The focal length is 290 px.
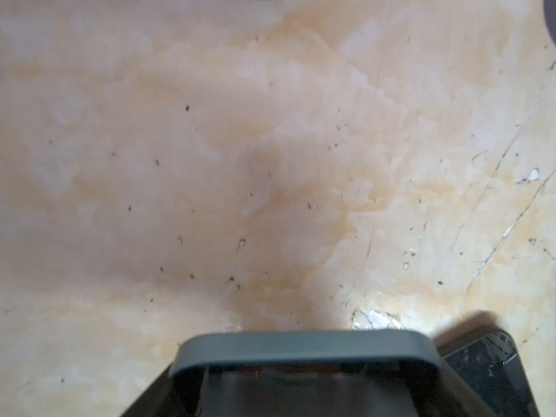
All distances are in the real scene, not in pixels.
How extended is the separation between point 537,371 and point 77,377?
25.7 cm

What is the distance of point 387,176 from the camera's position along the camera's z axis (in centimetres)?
15.1

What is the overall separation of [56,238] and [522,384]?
0.256 meters

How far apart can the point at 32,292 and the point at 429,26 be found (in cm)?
23.9

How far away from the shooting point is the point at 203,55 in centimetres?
14.8

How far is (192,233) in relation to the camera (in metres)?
0.153

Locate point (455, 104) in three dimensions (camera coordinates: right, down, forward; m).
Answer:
(0.098, -0.054, 0.149)

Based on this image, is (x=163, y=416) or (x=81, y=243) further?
(x=81, y=243)

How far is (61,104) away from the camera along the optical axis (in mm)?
150

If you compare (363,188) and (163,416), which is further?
(363,188)

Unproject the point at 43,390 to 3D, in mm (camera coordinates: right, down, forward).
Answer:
(-117, 86, 158)

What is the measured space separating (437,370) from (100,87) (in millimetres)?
177

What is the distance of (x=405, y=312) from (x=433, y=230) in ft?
0.150

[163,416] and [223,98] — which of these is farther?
[223,98]

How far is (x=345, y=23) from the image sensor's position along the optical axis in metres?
0.147

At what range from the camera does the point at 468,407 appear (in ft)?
0.216

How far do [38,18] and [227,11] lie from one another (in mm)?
87

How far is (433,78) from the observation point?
0.148 metres

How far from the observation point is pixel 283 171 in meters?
0.151

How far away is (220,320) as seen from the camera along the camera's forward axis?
156 mm

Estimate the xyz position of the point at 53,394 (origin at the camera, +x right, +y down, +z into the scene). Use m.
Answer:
(-0.112, 0.088, 0.158)
